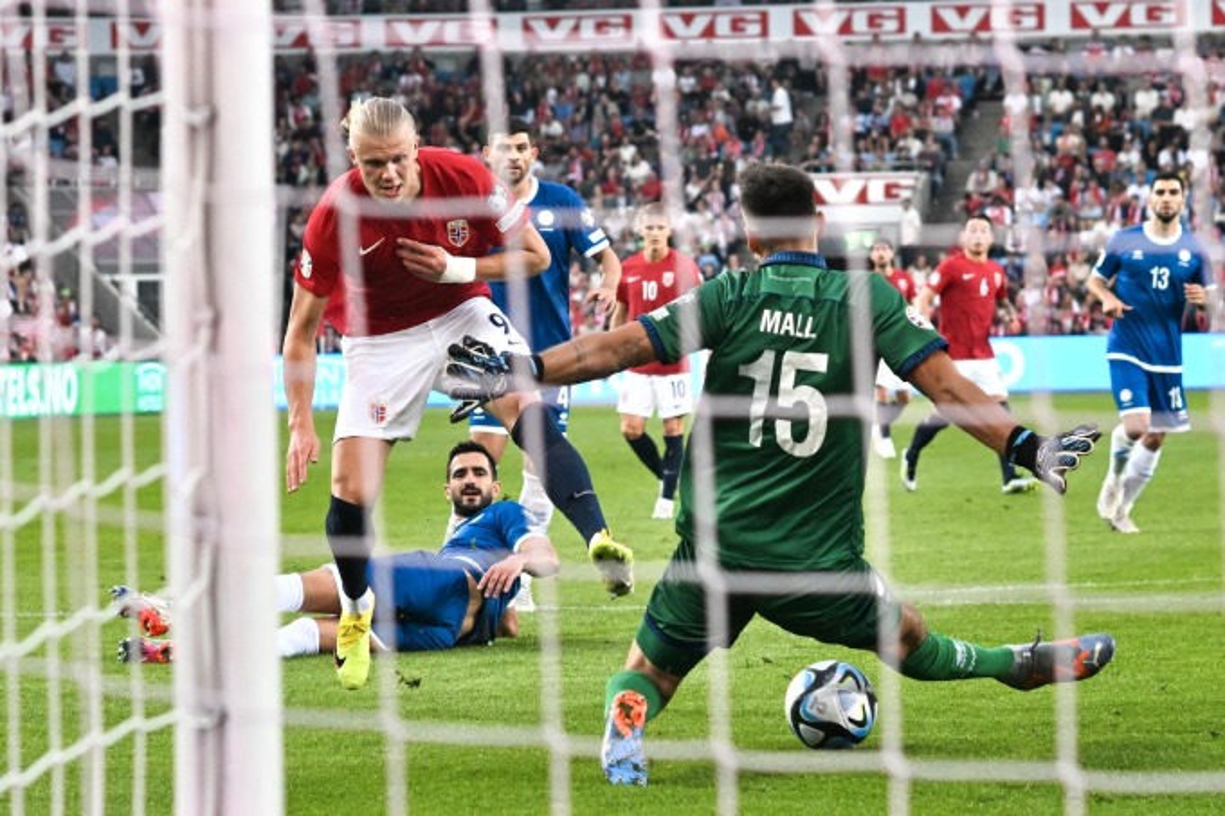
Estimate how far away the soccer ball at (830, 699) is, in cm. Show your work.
Edges: (784, 704), (877, 704)
Actual size ≈ 26.1 cm
Apparent size = 877 - 784 = 93 px
Focal length ≈ 3770 px
Depth = focal length × actual size / apparent size = 3770 × 26.1 / 93 = 1058.0 cm
